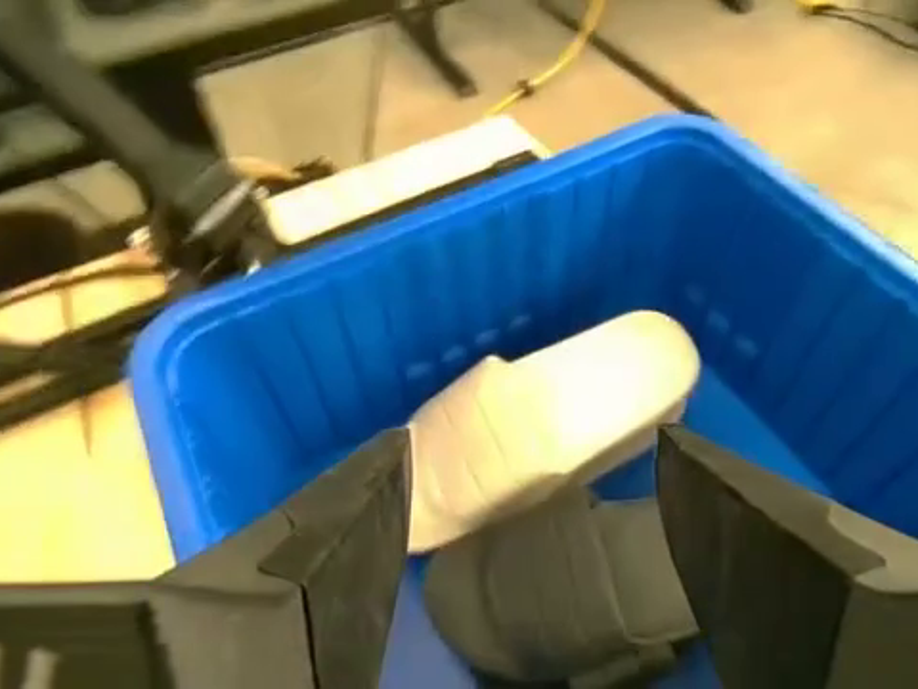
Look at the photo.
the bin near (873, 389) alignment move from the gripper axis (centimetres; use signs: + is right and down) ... [+24.8, +11.7]
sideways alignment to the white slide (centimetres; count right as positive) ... +3.0
